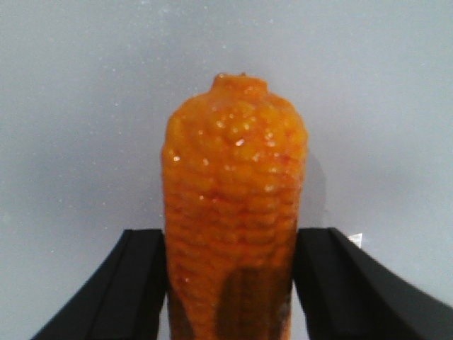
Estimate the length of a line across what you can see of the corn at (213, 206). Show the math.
Actual span ≈ 3.7 cm
Opposite edges: (165, 206), (298, 206)
Apparent span = 298 - 165 = 133 px
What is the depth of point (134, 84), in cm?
13.1
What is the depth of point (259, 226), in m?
0.09
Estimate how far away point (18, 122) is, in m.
0.14
